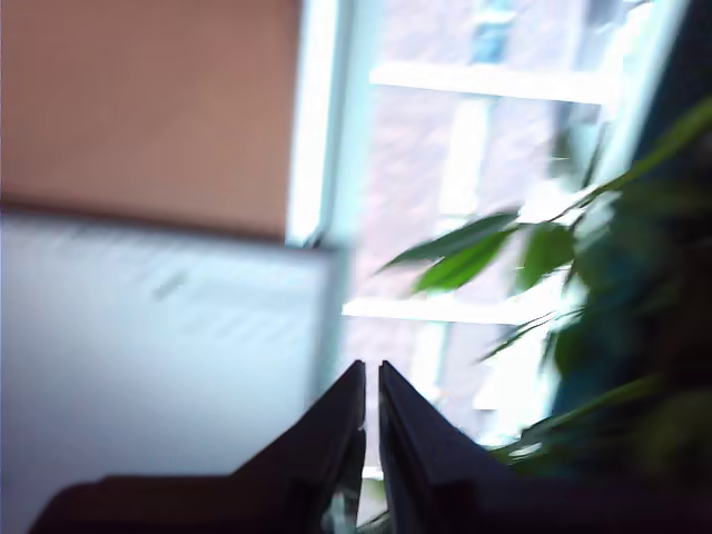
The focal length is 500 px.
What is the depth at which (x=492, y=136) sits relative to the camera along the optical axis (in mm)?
1275

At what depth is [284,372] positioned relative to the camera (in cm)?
64.0

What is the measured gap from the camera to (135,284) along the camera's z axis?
60.8 cm

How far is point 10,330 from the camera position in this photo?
0.631m

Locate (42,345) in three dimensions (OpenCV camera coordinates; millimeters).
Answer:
(-400, 98, 636)

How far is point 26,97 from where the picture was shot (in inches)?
23.99

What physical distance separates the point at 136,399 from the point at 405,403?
2.127 feet

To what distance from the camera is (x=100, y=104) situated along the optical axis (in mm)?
611

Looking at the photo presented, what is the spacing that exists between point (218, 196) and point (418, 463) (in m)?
0.602

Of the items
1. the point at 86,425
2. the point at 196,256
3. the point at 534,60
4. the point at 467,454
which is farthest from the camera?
the point at 534,60

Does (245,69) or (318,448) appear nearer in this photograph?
(318,448)

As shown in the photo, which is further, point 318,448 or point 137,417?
point 137,417

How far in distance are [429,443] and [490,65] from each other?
4.083 ft

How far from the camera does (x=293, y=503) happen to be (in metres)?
0.058

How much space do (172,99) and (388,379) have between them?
0.590 metres

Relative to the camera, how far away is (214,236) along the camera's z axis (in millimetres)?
591

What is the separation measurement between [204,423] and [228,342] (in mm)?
126

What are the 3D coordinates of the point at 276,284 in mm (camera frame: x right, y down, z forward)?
(-102, 21, 602)

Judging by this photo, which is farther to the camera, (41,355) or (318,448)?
(41,355)

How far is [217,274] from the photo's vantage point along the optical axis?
23.62 inches

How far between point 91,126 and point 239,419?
411mm

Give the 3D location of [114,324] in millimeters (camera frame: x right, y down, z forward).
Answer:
(-305, 71, 625)

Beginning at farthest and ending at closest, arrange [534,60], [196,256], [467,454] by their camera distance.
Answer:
[534,60] > [196,256] > [467,454]
